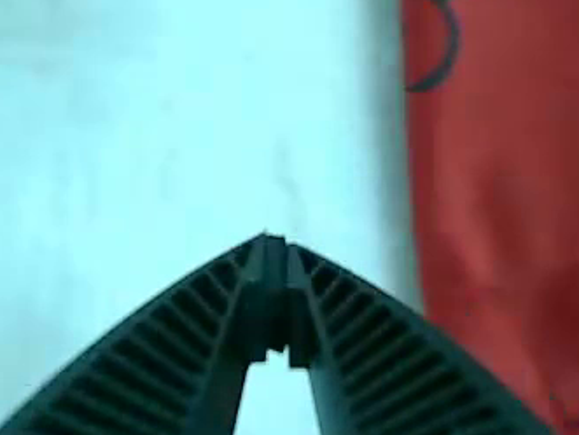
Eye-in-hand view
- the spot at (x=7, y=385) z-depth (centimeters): 21.8
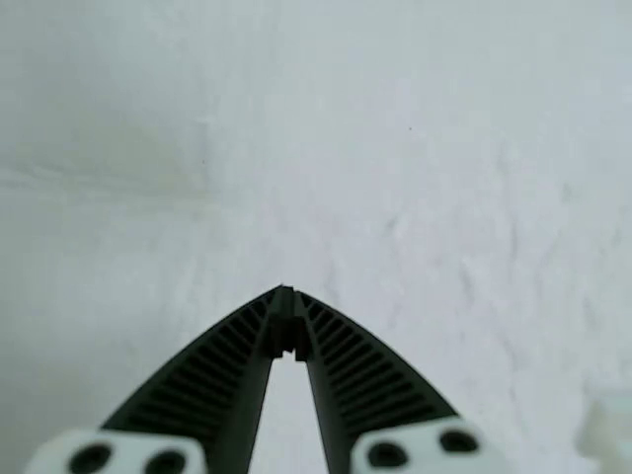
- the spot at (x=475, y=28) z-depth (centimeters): 18.8
